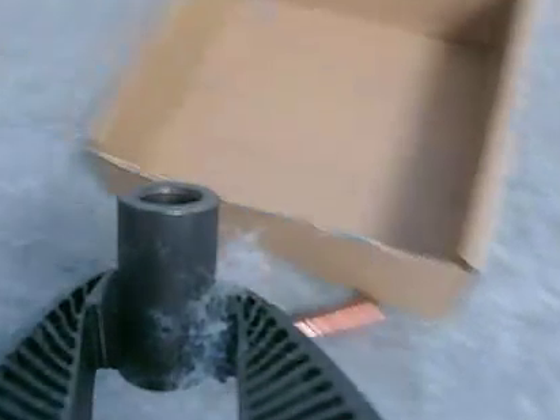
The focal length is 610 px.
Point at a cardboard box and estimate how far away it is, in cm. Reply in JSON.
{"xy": [324, 79], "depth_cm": 31.5}
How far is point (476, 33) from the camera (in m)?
0.312
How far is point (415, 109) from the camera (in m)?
0.298
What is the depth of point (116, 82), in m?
0.337
